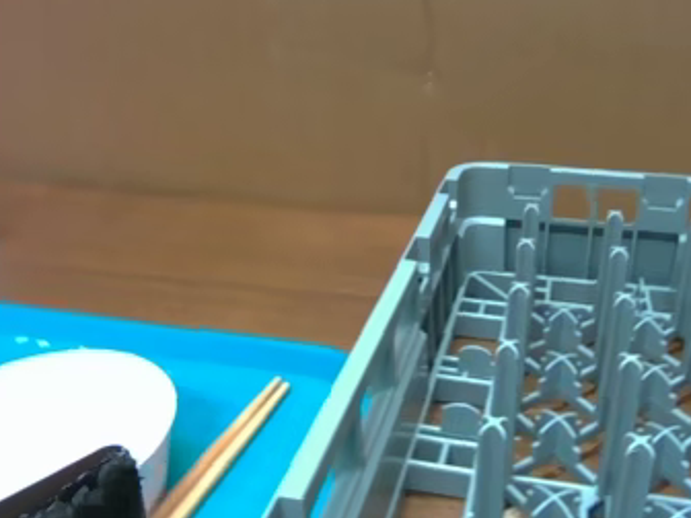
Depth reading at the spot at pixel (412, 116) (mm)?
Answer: 599 millimeters
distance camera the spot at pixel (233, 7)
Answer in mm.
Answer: 613 millimeters
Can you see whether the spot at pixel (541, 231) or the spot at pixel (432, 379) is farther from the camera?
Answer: The spot at pixel (541, 231)
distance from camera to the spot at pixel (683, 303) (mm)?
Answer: 416 millimeters
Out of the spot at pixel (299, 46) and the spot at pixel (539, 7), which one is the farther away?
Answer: The spot at pixel (299, 46)
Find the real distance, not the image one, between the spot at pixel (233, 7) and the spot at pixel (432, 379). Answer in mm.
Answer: 399 millimeters
